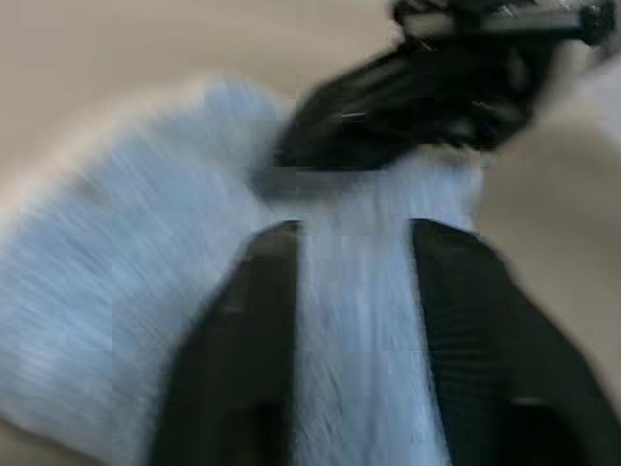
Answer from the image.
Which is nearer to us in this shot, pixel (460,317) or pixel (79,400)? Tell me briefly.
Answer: I'd say pixel (460,317).
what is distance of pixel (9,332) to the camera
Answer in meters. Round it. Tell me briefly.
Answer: It's 0.13 m away.
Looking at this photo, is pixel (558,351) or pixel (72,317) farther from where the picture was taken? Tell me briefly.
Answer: It would be pixel (72,317).
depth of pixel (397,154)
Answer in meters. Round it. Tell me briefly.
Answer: 0.20 m from the camera.
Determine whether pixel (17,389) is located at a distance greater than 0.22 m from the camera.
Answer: no
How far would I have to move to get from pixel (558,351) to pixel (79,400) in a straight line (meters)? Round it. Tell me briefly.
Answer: Just about 0.10 m.
